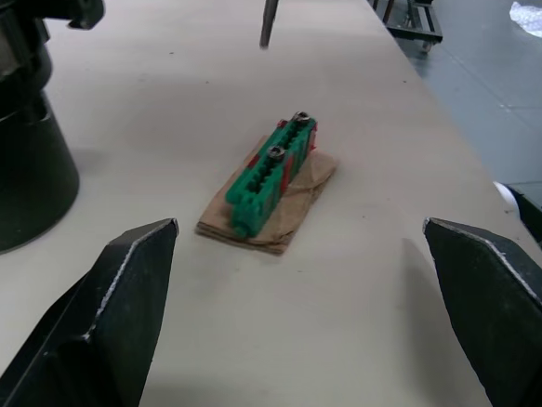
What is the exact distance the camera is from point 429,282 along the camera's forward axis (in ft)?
0.339

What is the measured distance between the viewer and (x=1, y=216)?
0.094 m

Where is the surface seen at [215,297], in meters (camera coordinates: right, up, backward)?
(-0.015, -0.025, -0.097)

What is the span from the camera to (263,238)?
10.8 cm

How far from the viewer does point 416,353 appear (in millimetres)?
89

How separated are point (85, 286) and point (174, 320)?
0.107ft

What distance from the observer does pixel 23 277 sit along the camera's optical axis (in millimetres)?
99

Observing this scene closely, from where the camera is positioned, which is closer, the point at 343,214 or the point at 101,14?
the point at 101,14

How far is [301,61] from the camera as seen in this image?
7.52 inches

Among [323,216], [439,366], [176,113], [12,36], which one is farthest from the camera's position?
[176,113]

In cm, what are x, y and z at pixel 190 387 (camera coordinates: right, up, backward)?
(-1.8, -4.1, -8.2)

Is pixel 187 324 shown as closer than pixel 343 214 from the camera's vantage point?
Yes

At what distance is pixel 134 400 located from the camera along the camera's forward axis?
2.77 inches

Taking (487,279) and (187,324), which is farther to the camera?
(187,324)

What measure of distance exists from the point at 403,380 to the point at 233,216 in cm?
6.0

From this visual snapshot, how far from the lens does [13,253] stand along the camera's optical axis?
10.4 centimetres

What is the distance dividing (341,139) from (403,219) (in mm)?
44

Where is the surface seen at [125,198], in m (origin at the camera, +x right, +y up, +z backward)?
(-0.047, 0.002, -0.120)

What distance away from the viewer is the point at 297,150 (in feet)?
0.389

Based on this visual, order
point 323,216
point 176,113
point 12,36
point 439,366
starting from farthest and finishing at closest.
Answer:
1. point 176,113
2. point 323,216
3. point 439,366
4. point 12,36

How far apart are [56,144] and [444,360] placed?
117 millimetres

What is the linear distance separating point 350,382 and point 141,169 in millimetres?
94

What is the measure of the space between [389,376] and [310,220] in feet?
0.165
